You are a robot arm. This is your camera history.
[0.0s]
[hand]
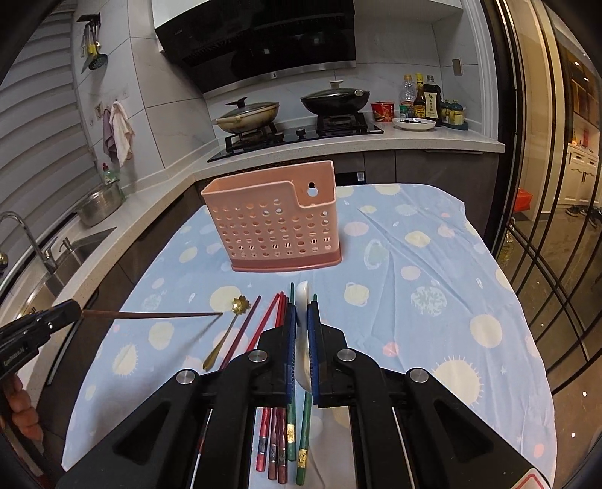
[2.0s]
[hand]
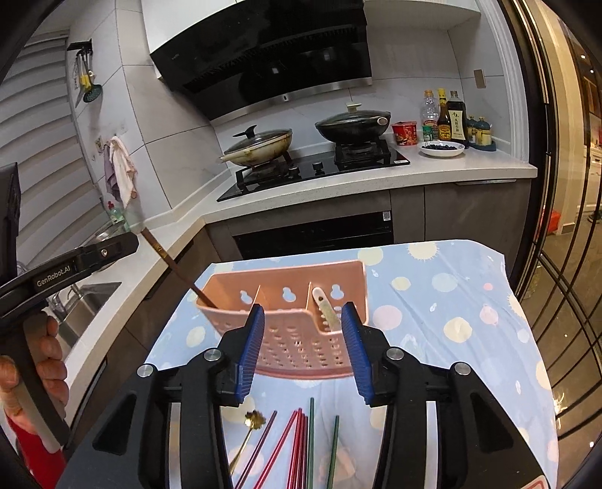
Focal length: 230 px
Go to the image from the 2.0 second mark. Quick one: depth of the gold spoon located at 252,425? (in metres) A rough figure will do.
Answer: approximately 0.23 m
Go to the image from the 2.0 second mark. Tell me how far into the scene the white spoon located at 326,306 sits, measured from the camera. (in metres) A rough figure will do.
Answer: approximately 0.27 m
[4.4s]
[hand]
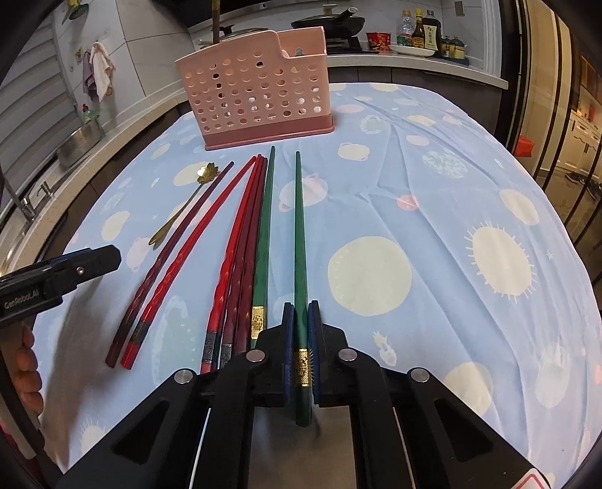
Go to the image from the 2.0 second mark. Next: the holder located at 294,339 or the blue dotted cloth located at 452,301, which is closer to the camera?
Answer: the holder
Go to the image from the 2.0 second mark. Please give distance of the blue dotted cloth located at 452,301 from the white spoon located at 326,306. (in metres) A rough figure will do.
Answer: approximately 0.22 m
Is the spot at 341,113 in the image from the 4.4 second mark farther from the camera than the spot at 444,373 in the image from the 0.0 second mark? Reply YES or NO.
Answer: YES
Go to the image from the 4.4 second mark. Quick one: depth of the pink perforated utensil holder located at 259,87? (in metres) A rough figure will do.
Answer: approximately 0.22 m
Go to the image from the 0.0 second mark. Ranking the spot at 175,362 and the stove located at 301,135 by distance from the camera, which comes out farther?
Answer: the stove located at 301,135
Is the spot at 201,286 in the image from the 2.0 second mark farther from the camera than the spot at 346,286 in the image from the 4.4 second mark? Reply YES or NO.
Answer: YES
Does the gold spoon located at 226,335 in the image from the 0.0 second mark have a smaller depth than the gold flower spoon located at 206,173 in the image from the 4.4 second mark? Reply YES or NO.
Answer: NO
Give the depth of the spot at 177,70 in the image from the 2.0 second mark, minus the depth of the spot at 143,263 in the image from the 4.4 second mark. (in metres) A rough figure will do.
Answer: 0.50 m
